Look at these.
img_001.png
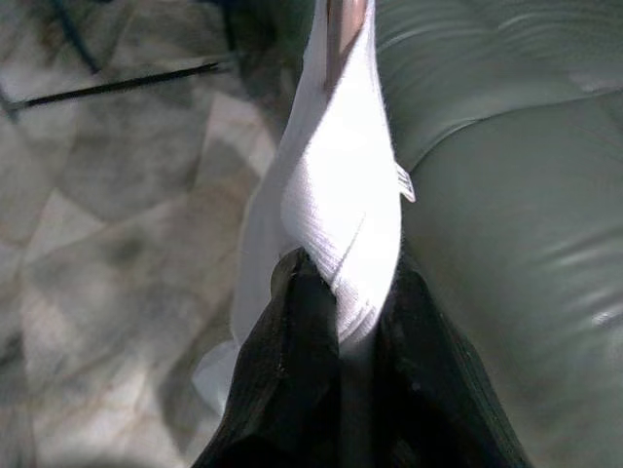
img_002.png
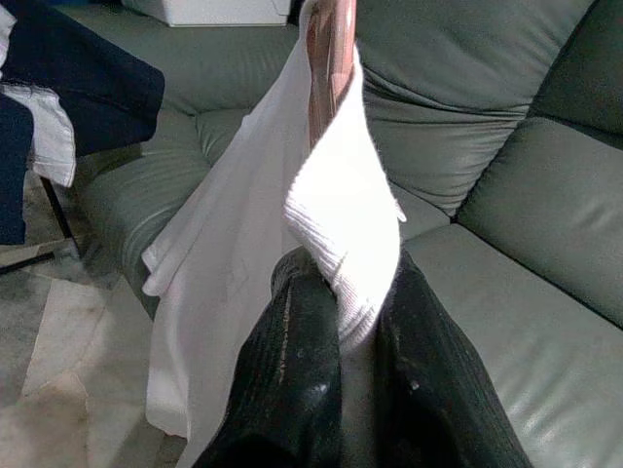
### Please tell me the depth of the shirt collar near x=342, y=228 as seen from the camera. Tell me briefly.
0.068 meters or so.

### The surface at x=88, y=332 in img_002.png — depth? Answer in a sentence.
It's roughly 0.871 meters from the lens.

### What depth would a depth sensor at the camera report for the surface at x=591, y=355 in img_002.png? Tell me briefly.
Approximately 0.507 meters.

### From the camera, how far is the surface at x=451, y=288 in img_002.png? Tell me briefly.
Close to 0.569 meters.

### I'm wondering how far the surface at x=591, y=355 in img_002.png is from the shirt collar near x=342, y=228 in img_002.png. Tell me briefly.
Close to 0.587 meters.

